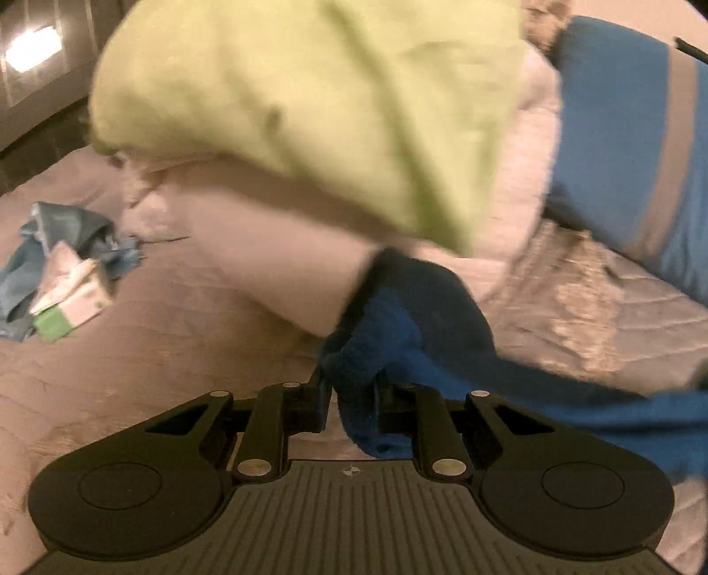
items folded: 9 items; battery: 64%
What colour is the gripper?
The gripper is black.
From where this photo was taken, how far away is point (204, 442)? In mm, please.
66
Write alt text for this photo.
A black robot gripper holds dark blue fabric over a bed with pillows.
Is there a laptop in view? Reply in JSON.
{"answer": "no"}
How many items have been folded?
9 items have been folded.
